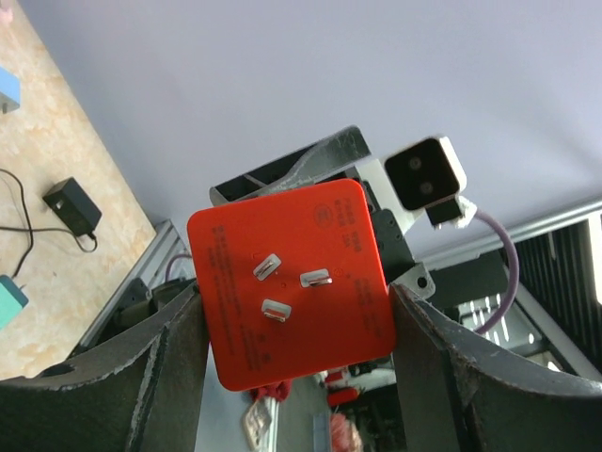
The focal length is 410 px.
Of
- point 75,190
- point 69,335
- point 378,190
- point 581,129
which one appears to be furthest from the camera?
point 581,129

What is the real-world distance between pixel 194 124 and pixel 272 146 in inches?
6.20

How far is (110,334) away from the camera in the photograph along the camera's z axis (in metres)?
0.09

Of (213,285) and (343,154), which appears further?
(343,154)

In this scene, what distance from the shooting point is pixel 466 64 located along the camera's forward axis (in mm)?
735

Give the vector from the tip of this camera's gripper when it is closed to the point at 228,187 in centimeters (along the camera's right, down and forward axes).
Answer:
(-4.4, -4.2, 9.5)

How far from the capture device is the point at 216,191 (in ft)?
0.80

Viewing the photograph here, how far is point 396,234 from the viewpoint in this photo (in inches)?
10.45

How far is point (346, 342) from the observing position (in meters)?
0.14

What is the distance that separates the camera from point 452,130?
0.79 meters

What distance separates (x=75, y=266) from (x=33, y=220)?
3.29 inches

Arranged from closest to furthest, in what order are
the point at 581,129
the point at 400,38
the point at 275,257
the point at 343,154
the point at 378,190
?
the point at 275,257 → the point at 343,154 → the point at 378,190 → the point at 400,38 → the point at 581,129

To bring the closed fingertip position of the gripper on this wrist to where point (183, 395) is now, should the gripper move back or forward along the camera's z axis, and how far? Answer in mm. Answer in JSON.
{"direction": "back", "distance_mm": 30}

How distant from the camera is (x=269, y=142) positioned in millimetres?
807

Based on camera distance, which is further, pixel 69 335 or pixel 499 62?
pixel 499 62

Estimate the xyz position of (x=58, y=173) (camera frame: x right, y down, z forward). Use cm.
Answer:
(-36.0, -7.8, 59.8)

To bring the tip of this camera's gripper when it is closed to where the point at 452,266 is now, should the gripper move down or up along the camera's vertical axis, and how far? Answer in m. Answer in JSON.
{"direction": "down", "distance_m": 0.077}

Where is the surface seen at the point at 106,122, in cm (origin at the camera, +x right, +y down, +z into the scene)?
(-38.1, -20.2, 79.1)

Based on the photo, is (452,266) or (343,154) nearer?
(343,154)

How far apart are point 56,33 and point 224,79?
0.31 meters

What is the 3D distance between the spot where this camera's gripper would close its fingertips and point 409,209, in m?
0.16

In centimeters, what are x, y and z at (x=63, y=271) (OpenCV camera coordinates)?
(-31.8, 6.1, 53.9)

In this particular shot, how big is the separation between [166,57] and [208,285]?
72.0cm

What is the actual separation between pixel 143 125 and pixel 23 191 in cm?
32.0

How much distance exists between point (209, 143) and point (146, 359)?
29.86 inches

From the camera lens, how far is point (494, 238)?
0.88 meters

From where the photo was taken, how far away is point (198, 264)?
136 millimetres
